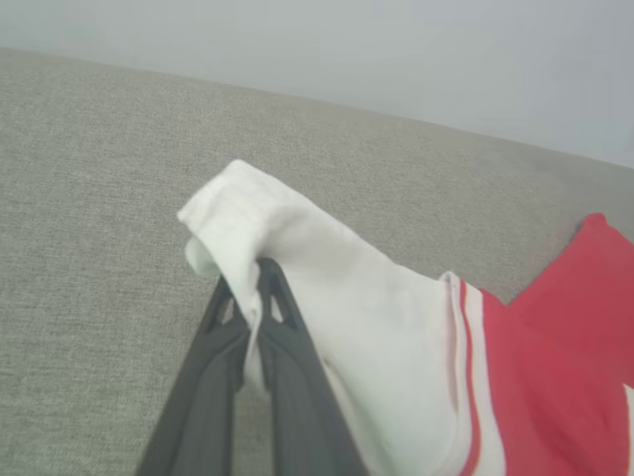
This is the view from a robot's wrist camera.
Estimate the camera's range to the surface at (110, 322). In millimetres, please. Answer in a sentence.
The z-distance from the camera to the surface at (110, 322) is 164 millimetres.
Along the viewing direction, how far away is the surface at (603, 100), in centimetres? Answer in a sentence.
Along the camera's viewing axis, the surface at (603, 100) is 67.3 centimetres out.
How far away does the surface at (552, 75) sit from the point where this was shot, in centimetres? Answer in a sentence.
The camera sees the surface at (552, 75) at a depth of 62.9 centimetres.
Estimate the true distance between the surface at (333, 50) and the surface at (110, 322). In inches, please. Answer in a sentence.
The distance separating the surface at (333, 50) and the surface at (110, 322) is roughly 19.4 inches.
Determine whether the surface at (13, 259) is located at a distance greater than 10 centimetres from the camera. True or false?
True
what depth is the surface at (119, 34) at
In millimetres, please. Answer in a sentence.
The surface at (119, 34) has a depth from the camera of 475 millimetres.
